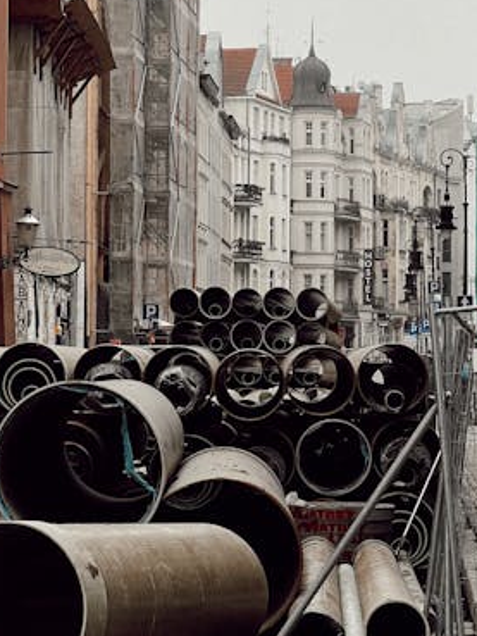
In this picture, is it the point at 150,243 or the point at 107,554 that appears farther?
the point at 150,243

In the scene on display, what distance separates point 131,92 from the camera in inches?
2420

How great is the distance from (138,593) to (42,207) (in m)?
27.4

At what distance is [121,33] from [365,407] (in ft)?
151

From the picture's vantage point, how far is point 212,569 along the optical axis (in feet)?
36.0

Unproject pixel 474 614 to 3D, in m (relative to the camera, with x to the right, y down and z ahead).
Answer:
(1.44, 1.81, 12.02)

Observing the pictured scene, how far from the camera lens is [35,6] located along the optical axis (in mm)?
35767

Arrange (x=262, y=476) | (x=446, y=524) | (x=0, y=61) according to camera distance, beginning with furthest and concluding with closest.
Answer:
1. (x=0, y=61)
2. (x=262, y=476)
3. (x=446, y=524)

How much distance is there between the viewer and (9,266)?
29.8 metres

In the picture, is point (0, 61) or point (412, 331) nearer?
point (0, 61)

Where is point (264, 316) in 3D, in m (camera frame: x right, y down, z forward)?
(0.30, -0.02, 22.88)

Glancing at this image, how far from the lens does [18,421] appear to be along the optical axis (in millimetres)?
13228

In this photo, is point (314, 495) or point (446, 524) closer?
point (446, 524)

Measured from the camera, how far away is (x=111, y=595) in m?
9.95

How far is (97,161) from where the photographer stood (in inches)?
2130

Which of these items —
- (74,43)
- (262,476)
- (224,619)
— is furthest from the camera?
(74,43)

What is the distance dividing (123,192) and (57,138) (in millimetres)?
19888

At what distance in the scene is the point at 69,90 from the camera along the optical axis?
42.6 metres

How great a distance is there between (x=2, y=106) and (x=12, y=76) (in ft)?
21.3

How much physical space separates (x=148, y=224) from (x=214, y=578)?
54.6 meters

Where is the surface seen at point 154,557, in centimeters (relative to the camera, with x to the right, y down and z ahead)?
(-46, 129, 1057)

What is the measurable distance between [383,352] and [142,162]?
4704cm

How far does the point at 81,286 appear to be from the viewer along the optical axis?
4837 cm
